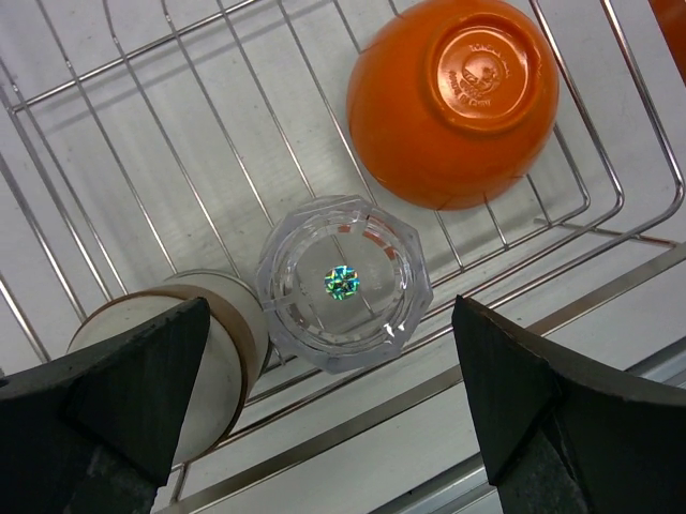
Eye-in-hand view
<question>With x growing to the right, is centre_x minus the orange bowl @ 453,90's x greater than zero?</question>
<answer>no</answer>
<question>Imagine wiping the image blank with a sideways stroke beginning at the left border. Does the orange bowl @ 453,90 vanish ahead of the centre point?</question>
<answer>no</answer>
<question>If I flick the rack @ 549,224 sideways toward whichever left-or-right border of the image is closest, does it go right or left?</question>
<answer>right</answer>
